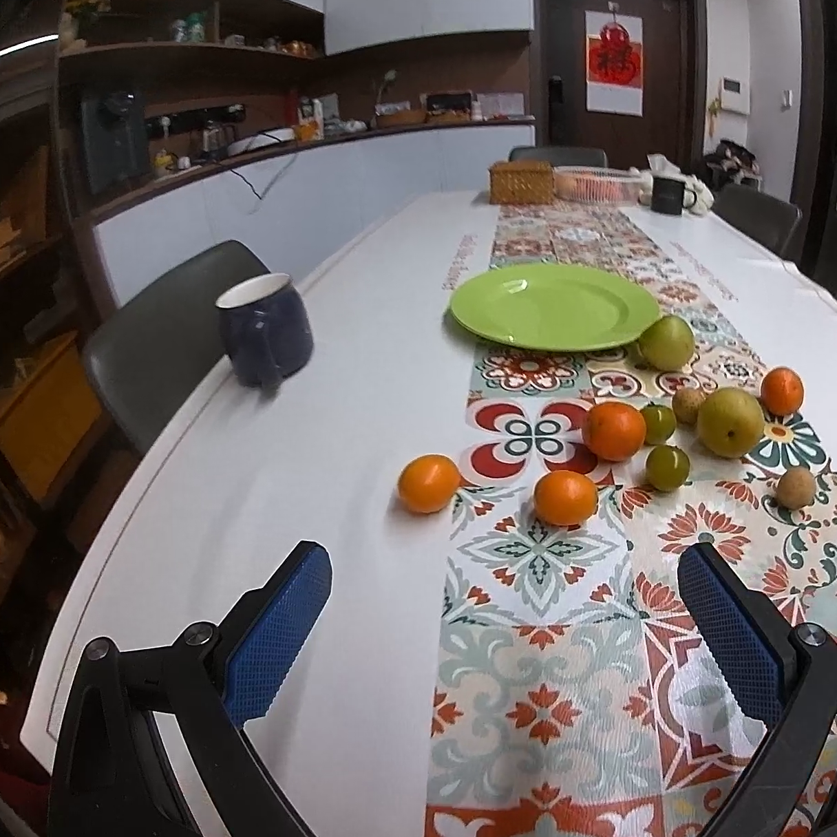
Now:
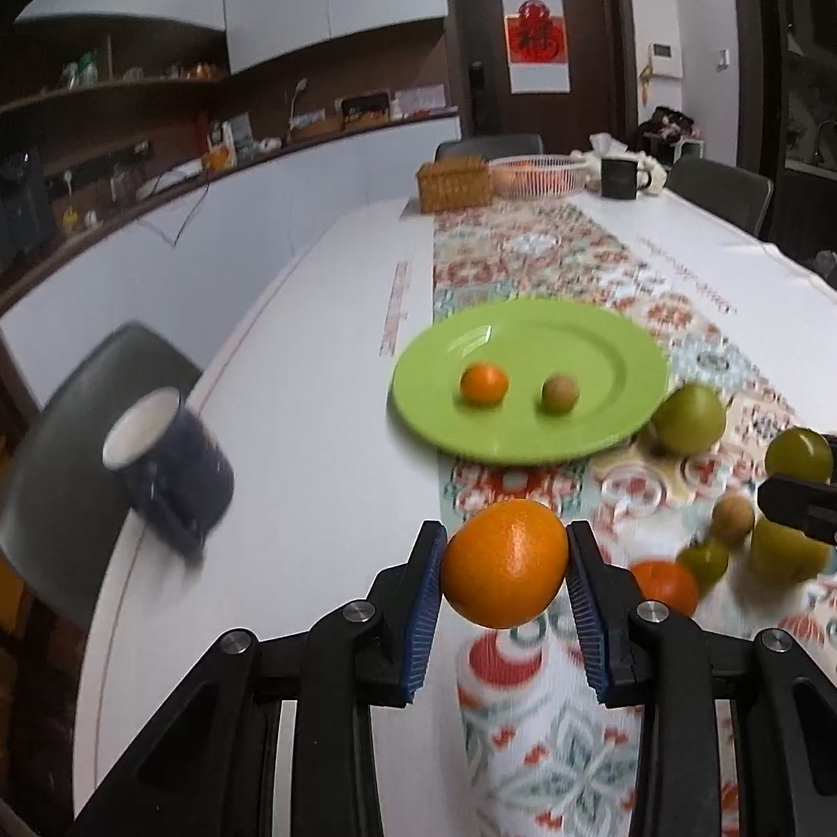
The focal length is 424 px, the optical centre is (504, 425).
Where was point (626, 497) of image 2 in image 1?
[610, 386]
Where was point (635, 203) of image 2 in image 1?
[679, 219]
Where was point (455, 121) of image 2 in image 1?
[530, 129]
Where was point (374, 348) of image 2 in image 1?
[438, 285]
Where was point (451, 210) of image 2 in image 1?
[516, 204]
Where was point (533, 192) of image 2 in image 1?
[590, 198]
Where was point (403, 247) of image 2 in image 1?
[470, 225]
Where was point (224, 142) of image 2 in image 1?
[314, 116]
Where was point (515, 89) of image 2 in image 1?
[590, 106]
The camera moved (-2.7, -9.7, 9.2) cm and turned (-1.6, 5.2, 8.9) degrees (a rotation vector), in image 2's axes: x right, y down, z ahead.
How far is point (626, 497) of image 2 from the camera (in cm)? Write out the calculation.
Match in image 1: (610, 386)
Lens distortion: small
With the camera's turn undone = (610, 386) rotated by (1.6, -5.2, -8.9) degrees = (562, 362)
Parallax in y = 362 − 497 = -135 px
Pixels from centre = 362 − 425 = -63 px
Depth = (focal length × move down − pixels from centre × move ahead) ÷ parallax = (424 × (-9.7) − (-63) × 9.2) ÷ (-135) = (-4112.8 − (-579.6)) ÷ (-135) = -3533.2 ÷ (-135) = 26.2 cm
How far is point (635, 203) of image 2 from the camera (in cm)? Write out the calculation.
Match in image 1: (679, 219)
Lens distortion: too large to triangulate
Depth ≈ 81.5 cm
